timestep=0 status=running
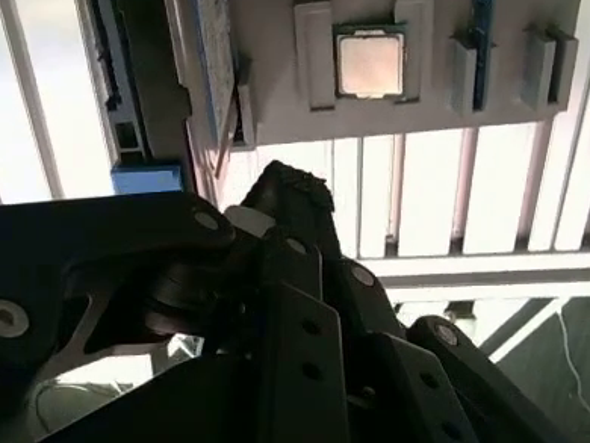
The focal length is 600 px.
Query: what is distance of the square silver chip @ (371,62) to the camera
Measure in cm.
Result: 30.0
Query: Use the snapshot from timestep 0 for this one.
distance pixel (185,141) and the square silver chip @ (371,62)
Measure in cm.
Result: 15.7
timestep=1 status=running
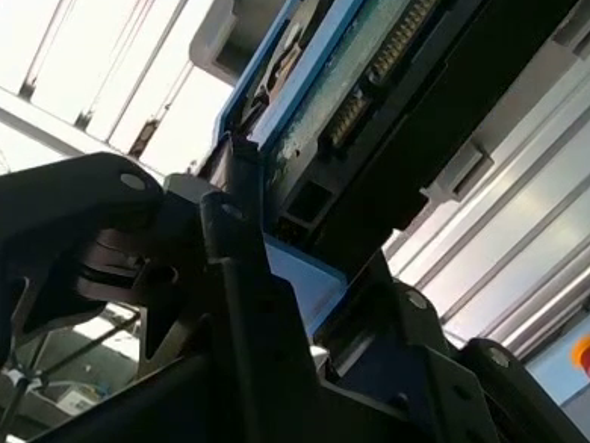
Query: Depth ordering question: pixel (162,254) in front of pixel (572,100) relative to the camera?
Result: Yep.
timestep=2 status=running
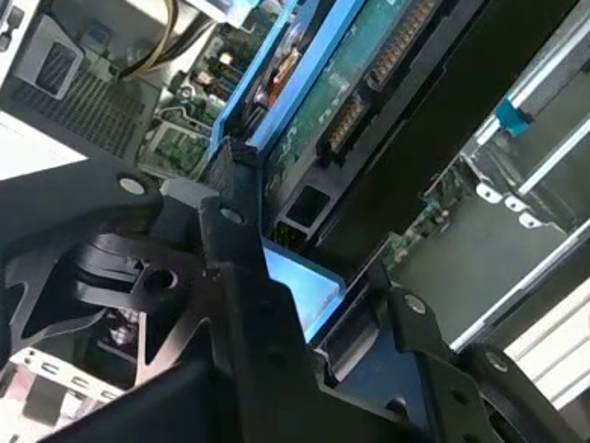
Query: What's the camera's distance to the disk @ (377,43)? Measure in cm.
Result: 12.2
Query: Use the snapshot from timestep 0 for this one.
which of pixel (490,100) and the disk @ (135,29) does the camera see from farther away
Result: pixel (490,100)
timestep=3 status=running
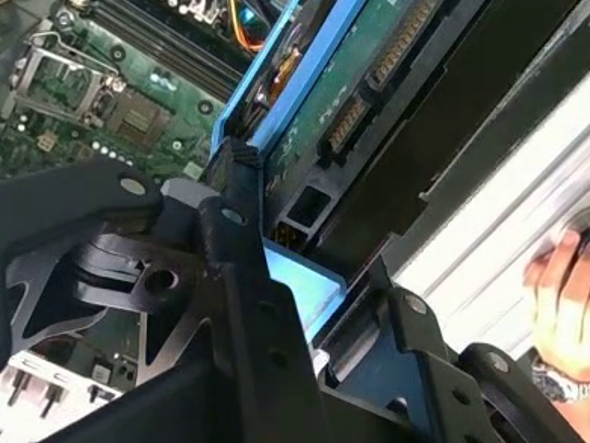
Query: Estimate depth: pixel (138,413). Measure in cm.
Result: 7.0
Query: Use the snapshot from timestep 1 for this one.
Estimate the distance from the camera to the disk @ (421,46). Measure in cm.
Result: 11.7
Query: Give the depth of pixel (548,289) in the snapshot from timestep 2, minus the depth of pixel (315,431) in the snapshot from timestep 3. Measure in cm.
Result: 30.0
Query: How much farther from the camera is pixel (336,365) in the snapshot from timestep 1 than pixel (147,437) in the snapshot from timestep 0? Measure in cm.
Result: 6.1
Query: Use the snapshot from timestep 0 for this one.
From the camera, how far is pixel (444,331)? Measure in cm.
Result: 12.2
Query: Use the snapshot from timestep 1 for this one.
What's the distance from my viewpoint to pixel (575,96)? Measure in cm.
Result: 40.6
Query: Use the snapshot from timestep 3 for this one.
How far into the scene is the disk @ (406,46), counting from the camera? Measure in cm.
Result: 11.5
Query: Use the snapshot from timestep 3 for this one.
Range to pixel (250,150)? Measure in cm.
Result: 15.4
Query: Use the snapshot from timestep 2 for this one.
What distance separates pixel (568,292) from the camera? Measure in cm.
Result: 37.2
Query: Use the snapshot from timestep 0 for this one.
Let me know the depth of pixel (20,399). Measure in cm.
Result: 6.9
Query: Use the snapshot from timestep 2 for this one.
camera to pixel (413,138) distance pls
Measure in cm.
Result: 12.5
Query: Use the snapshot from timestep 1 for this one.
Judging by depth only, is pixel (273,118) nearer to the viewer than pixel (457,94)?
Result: Nope.
